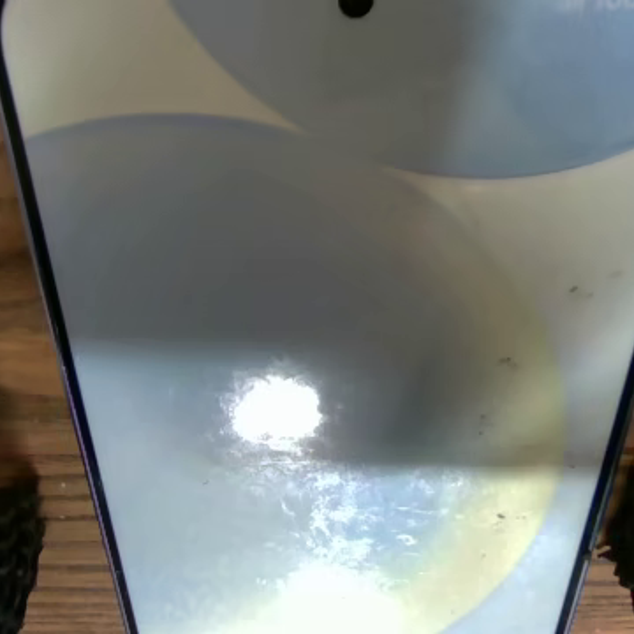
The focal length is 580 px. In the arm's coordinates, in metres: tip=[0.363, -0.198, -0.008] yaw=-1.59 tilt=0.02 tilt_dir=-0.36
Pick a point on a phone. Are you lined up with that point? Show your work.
Phone: at (358, 187)
Going straight down, the gripper lands at: (305, 520)
Error right in the image ≈ 0.006 m
Error up in the image ≈ 0.056 m
Image right, in the arm's axes = (cos(yaw), sin(yaw)) = (cos(-1.59), sin(-1.59)) = (-0.019, -1.000)
Image up, in the arm's axes = (-sin(yaw), cos(yaw)) = (1.000, -0.019)
Move = error right × image right + error up × image up = 0.006 × (-0.019, -1.000) + 0.056 × (1.000, -0.019) = (0.056, -0.007) m
Goal = tip + move = (0.363, -0.198) + (0.056, -0.007) = (0.419, -0.205) m
Distance to move = √(0.056² + (-0.007)²) = 0.056 m
Lined up (within 0.02 m)? 0.056 ≥ 0.02, so no
